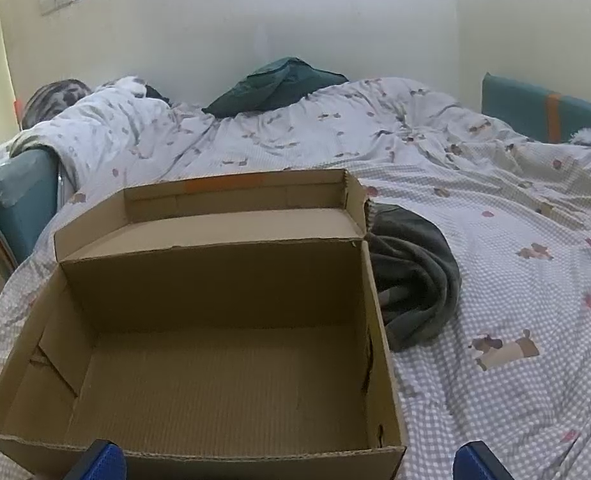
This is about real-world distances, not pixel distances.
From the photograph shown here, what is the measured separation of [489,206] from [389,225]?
332mm

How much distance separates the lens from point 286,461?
0.177m

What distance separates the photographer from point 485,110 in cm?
144.6

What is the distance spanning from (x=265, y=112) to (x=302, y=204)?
1128 mm

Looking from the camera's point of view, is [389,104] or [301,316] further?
[389,104]

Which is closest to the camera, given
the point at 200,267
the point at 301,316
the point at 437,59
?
the point at 200,267

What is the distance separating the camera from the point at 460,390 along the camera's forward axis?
1.024ft

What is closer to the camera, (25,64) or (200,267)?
(200,267)

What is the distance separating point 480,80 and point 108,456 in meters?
1.922

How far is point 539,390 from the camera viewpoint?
28.7cm

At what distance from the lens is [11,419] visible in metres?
0.218

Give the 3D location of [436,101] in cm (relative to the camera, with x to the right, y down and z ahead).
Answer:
(51.8, -54.6, 135.8)

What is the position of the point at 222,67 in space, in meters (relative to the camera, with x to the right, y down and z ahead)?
(-0.310, -0.779, 1.613)

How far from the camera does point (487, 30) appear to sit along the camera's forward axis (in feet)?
4.689

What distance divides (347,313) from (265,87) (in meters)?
1.305

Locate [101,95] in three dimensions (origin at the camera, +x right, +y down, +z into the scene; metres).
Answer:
(-0.602, -0.498, 1.100)

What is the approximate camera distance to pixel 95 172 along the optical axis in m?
0.836

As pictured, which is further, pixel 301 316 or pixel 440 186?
pixel 440 186

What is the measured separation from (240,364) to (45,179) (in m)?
0.627

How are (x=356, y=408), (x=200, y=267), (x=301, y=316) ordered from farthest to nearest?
(x=301, y=316) > (x=200, y=267) > (x=356, y=408)

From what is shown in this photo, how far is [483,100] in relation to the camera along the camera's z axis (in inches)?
57.19

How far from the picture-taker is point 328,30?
1601 millimetres

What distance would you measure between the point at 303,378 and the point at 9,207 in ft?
1.894
